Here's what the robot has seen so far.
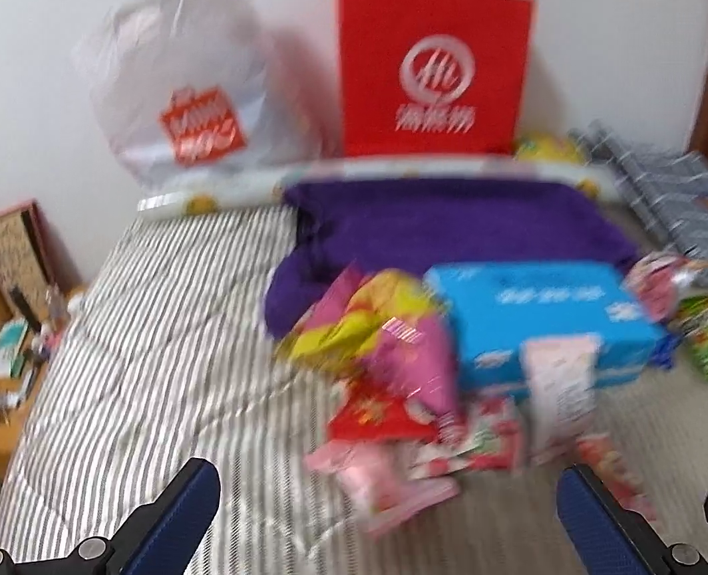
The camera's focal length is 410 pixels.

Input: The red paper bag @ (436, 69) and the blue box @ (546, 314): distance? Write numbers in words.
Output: Three hundred fifty-four millimetres.
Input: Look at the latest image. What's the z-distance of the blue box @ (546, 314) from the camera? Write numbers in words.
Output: Two hundred thirty-five millimetres.
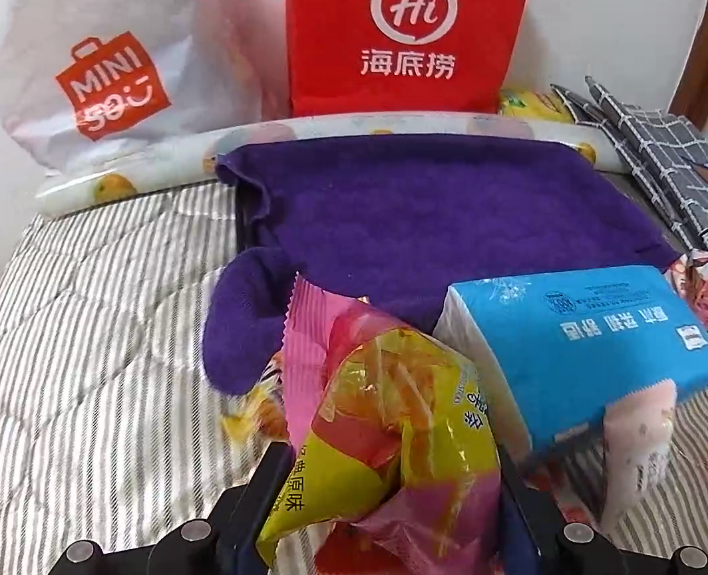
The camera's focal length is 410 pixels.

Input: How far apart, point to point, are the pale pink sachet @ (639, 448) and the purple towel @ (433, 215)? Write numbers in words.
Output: Two hundred twenty-nine millimetres.
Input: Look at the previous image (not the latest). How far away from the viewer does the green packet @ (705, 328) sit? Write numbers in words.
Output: Two hundred fifty-seven millimetres.
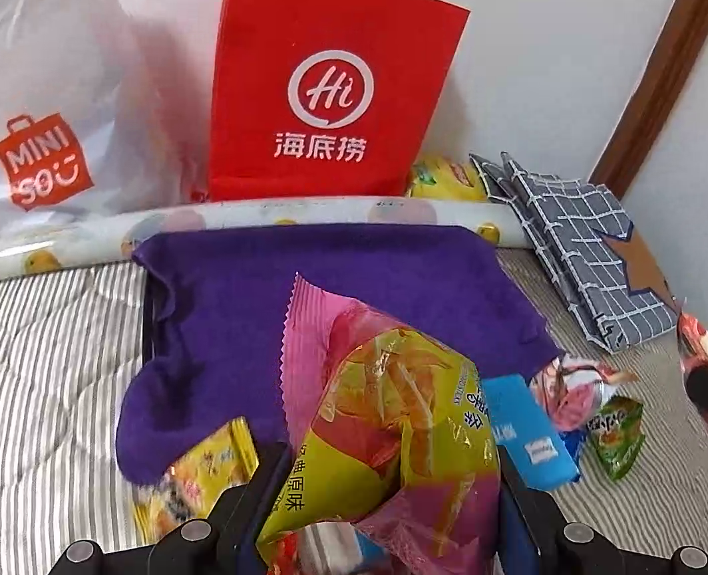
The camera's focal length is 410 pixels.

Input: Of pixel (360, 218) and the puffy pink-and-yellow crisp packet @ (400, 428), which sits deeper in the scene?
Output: Pixel (360, 218).
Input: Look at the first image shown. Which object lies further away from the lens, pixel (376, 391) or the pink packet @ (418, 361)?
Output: Pixel (376, 391).
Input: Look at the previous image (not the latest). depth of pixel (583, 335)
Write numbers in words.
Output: One hundred sixty-two millimetres.
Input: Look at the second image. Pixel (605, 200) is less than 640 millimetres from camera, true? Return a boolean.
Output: True
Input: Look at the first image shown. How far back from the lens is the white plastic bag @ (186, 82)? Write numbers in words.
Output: Three hundred eighty-seven millimetres.
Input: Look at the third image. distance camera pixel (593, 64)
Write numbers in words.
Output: Five hundred sixteen millimetres.
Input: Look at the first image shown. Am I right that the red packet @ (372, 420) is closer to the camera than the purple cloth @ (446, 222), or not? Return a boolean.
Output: True
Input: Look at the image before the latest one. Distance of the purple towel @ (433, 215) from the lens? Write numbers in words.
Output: Three hundred seventeen millimetres.
